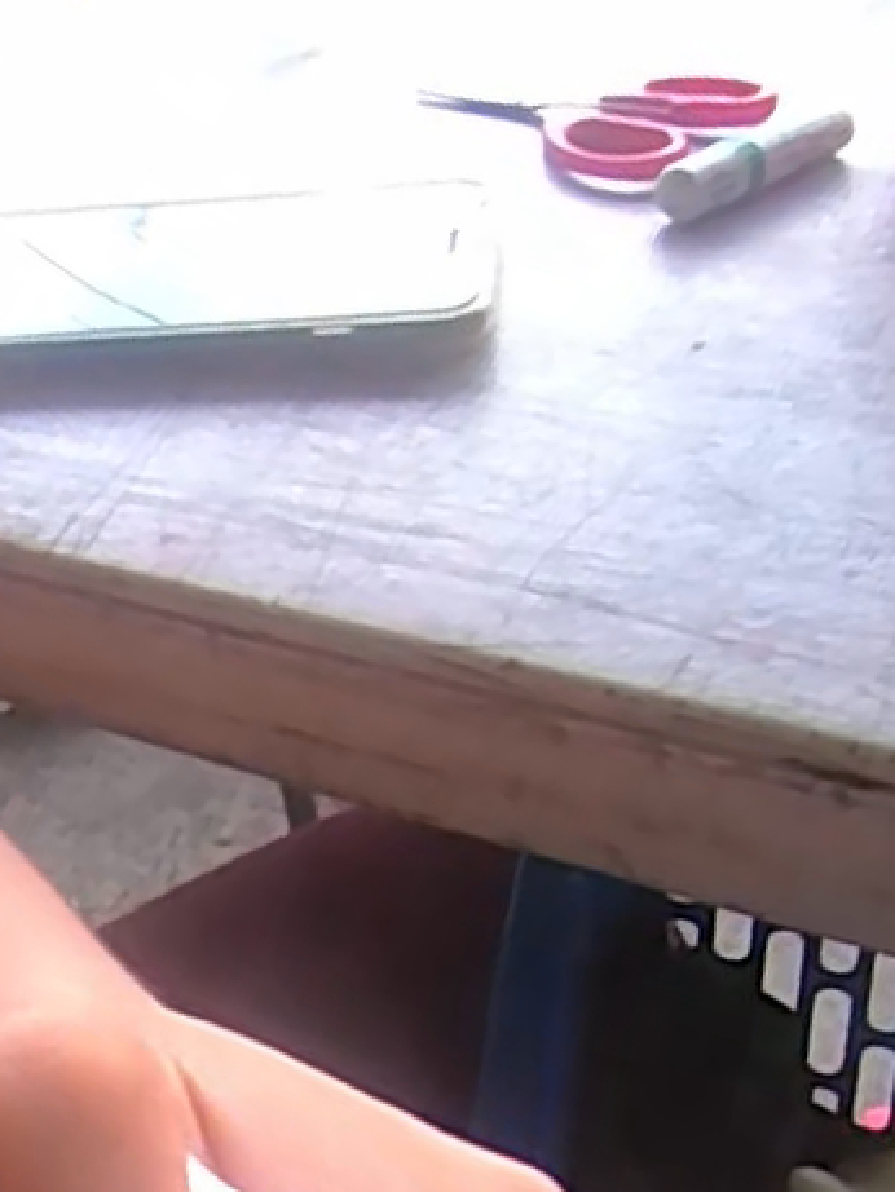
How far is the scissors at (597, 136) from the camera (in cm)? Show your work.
Edges: (418, 102), (757, 83)
Real size across the view ≈ 10.7 cm
Apparent size = √((757 - 418)² + (102 - 83)²) = 340 px
Focal length ≈ 1460 px
Distance = focal length × real size / apparent size = 1460 × 10.7 / 340 = 45.9 cm
